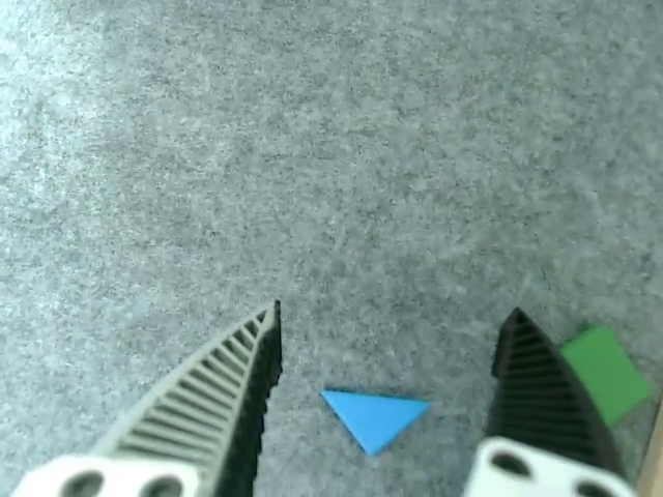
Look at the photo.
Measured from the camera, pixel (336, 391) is 18.1 cm away.
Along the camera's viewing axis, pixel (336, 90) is 19.1 cm out.
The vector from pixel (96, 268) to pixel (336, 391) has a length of 10.5 cm.
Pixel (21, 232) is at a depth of 18.4 cm.
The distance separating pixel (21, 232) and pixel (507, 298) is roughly 19.6 cm.
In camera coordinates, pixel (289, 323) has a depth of 18.9 cm.
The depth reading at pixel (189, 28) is 18.9 cm.
